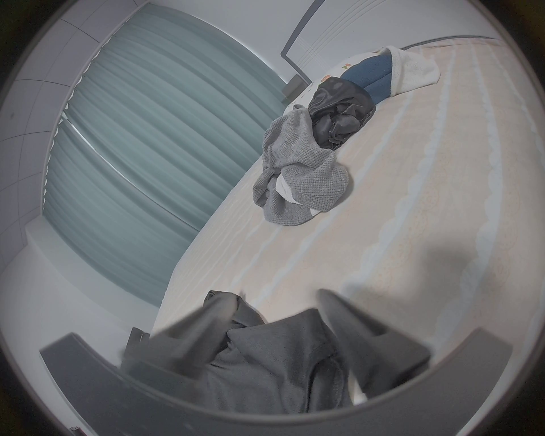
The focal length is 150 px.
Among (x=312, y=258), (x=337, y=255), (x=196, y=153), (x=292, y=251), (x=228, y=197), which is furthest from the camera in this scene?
(x=196, y=153)

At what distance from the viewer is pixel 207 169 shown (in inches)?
48.90

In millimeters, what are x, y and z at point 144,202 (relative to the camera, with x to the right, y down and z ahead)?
(-1276, -160, 1176)

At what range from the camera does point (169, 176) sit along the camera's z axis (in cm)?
116.8

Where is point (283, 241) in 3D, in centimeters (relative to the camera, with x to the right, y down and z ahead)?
(1.6, 3.4, 21.3)

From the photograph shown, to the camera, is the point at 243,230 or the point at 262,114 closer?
the point at 243,230

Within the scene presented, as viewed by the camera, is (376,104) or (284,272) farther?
(376,104)

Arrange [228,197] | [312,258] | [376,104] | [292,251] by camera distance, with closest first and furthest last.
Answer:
1. [312,258]
2. [292,251]
3. [376,104]
4. [228,197]

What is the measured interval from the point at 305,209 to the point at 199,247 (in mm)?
698

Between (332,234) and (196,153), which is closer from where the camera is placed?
(332,234)

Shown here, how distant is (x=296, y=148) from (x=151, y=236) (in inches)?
70.45

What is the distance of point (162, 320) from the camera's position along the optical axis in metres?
0.505

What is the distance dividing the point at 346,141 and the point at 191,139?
133.2 centimetres

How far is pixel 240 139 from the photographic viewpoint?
121.0 cm

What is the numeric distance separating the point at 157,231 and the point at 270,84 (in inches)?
72.92

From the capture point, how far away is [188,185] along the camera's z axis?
49.22 inches

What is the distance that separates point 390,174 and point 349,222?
75 millimetres

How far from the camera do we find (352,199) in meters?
0.160

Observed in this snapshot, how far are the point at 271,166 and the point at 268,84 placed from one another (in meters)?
1.404

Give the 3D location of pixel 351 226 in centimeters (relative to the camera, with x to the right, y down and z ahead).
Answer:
(8.2, 0.8, 14.2)

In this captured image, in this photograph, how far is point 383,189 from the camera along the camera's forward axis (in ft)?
0.435

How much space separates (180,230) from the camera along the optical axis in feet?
4.545

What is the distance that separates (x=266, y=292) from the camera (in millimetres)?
174
